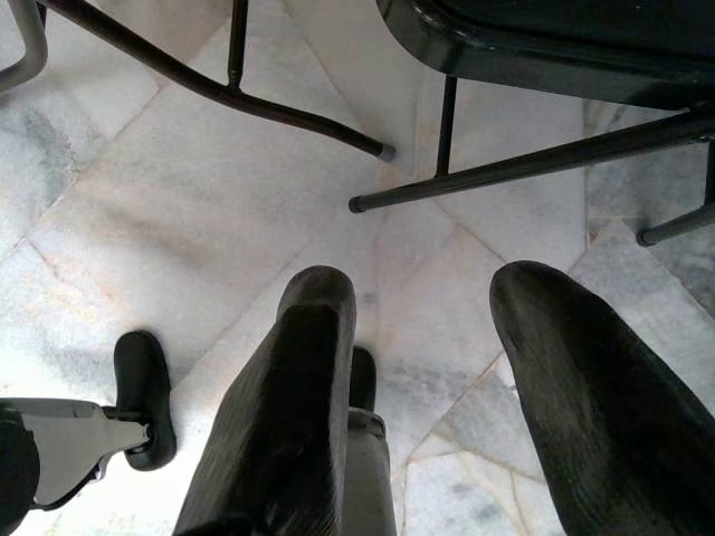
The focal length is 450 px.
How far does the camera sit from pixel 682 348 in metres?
0.66

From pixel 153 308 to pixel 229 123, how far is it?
29.8 centimetres

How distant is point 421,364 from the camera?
0.66 metres

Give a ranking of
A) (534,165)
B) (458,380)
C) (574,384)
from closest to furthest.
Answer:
(574,384), (534,165), (458,380)

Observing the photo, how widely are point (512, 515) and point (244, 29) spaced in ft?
2.44

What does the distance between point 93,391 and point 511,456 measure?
2.016ft

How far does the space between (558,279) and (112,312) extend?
2.316 feet

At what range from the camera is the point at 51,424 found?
15.02 inches

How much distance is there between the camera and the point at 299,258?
66.8cm

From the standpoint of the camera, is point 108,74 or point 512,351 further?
point 108,74

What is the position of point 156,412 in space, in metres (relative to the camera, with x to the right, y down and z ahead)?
(-0.276, 0.203, 0.614)

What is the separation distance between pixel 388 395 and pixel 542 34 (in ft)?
1.73

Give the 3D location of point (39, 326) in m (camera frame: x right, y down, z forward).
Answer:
(-0.473, 0.093, 0.665)

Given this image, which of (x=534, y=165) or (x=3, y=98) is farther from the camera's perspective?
(x=3, y=98)

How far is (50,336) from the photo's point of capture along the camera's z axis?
0.66 meters

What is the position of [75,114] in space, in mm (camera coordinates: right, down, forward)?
(-431, -227, 682)

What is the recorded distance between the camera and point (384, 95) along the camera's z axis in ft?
2.23

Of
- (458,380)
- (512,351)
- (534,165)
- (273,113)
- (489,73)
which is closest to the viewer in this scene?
(512,351)

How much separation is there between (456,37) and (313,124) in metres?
0.37

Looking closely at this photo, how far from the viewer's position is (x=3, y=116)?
2.241 ft

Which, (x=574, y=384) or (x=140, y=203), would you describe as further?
(x=140, y=203)

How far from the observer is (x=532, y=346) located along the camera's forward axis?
83mm

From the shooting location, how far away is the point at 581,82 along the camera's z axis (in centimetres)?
25.7
